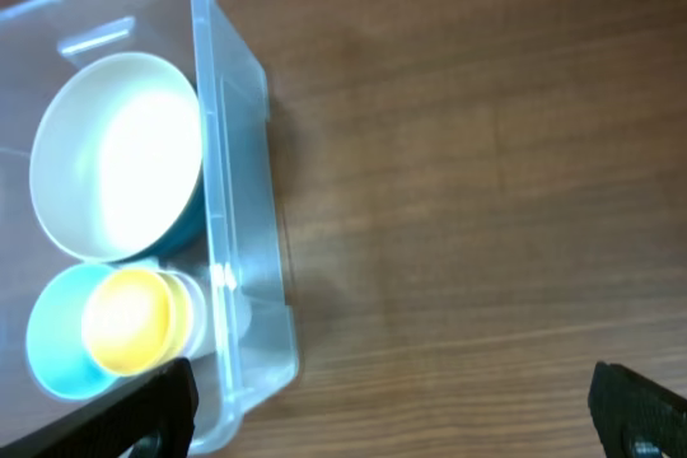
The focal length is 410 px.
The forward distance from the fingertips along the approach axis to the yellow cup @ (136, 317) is 6.6 in.
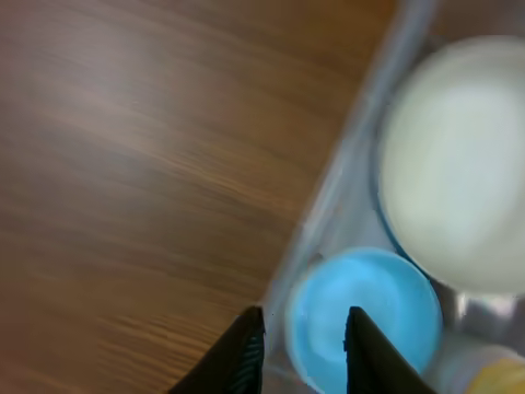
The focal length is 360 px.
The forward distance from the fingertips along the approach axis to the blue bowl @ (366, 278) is 7.2 in.
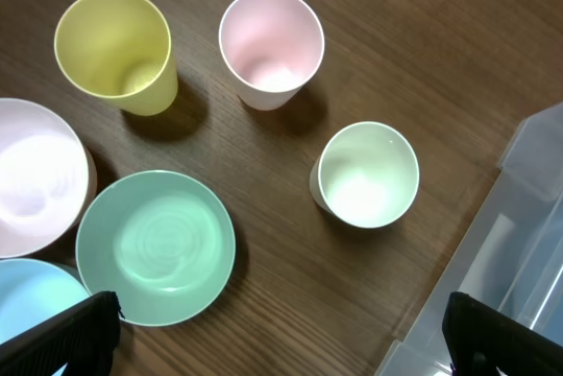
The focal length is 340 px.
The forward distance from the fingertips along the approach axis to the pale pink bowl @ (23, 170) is 7.9 in.
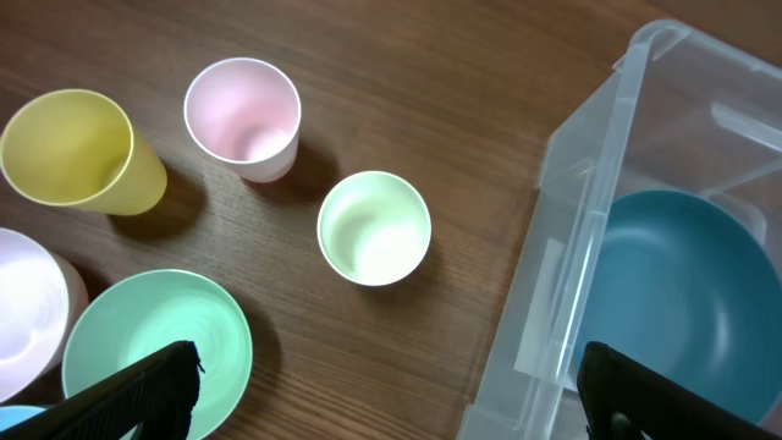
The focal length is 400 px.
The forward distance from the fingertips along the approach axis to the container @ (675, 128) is 10.2 in.
